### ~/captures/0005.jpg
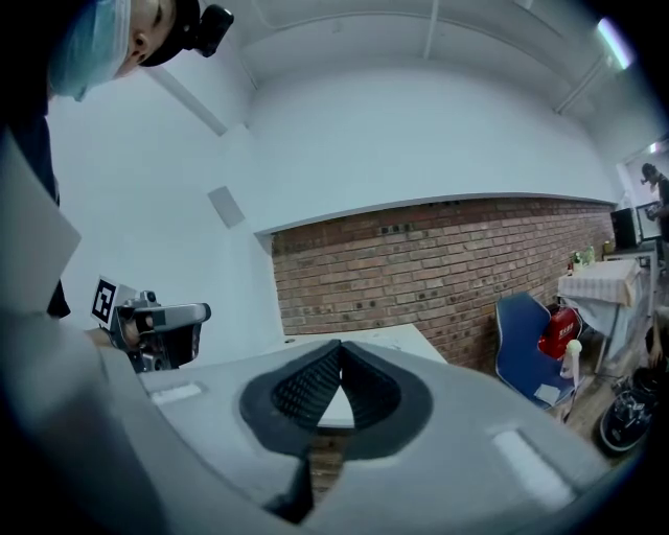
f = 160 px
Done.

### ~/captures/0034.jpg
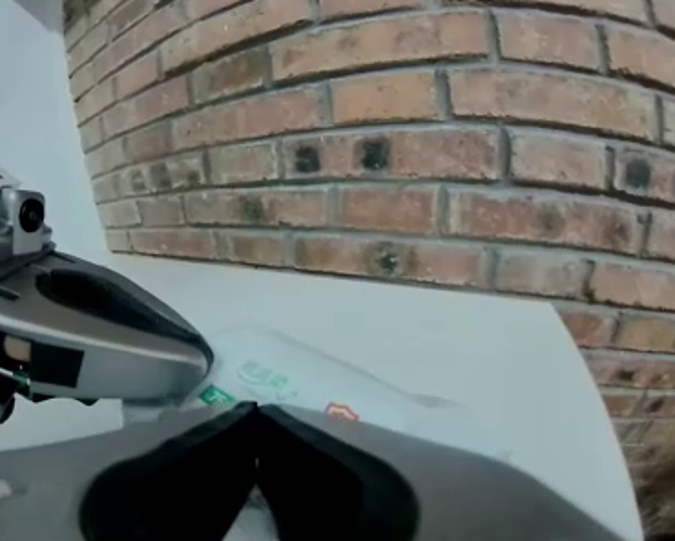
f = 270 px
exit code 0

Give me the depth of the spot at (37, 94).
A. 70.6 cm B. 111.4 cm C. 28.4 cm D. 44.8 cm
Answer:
C. 28.4 cm
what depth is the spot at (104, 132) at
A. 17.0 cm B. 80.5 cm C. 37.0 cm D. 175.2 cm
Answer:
C. 37.0 cm
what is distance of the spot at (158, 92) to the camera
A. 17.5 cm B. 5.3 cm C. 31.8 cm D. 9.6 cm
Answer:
C. 31.8 cm
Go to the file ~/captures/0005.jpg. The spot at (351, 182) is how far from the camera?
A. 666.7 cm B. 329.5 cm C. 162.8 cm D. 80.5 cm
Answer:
D. 80.5 cm
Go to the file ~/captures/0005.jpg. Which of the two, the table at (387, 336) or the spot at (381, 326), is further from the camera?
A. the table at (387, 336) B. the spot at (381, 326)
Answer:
B. the spot at (381, 326)
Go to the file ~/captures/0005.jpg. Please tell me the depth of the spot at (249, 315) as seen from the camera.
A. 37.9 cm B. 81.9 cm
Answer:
B. 81.9 cm
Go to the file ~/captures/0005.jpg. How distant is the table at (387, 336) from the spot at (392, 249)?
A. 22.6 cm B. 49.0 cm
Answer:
B. 49.0 cm
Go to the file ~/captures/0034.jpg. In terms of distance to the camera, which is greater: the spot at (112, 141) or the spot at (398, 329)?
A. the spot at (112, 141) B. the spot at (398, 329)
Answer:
A. the spot at (112, 141)
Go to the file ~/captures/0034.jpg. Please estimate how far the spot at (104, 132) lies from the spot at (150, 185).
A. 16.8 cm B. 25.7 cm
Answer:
A. 16.8 cm
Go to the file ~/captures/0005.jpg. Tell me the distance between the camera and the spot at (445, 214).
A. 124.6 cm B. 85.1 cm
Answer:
B. 85.1 cm
